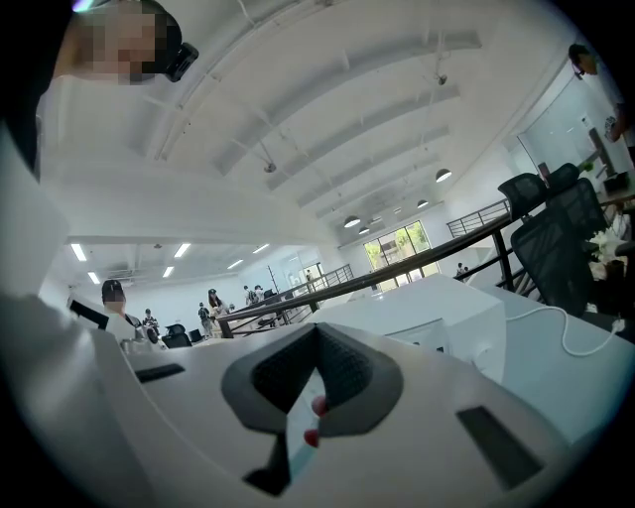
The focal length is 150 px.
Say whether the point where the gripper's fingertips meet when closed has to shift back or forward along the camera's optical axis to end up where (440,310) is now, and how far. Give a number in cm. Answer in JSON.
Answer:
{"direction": "forward", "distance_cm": 9.1}

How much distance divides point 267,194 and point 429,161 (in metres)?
5.210

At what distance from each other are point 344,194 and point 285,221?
226.5 cm

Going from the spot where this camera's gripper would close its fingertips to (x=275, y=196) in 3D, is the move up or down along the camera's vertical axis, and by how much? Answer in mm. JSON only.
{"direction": "up", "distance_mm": 1631}

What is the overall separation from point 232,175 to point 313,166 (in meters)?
1.894

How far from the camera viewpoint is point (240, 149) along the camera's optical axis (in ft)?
7.293

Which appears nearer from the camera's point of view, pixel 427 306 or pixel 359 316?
pixel 427 306

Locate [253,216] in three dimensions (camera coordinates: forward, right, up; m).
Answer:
(3.352, -1.533, 0.835)

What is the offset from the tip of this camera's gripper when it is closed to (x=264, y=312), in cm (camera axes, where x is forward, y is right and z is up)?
(107.0, -44.5, -45.9)

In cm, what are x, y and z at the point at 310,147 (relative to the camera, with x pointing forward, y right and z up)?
(296.8, -17.4, 236.1)

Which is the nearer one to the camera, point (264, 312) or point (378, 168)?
point (264, 312)

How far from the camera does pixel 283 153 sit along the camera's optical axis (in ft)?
9.076

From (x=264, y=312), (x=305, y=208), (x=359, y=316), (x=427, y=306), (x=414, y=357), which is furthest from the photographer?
(x=305, y=208)

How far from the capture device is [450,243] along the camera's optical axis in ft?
2.335

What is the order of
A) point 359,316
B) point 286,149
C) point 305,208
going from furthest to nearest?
point 305,208 > point 286,149 > point 359,316

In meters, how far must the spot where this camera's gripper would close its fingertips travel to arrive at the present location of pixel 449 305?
0.247

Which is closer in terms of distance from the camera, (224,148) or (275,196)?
(224,148)

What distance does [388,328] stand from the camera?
0.226 m

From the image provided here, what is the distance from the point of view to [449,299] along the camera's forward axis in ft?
0.694

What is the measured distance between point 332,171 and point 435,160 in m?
3.515

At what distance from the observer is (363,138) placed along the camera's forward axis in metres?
2.922

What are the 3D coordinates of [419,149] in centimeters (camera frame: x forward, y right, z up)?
(332.2, 293.6, 297.0)

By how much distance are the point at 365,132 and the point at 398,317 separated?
3.825m

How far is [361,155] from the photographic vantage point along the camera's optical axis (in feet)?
11.352

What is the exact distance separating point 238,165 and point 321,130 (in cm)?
184.1

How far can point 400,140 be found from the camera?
122.01 inches

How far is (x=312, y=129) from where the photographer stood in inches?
97.98
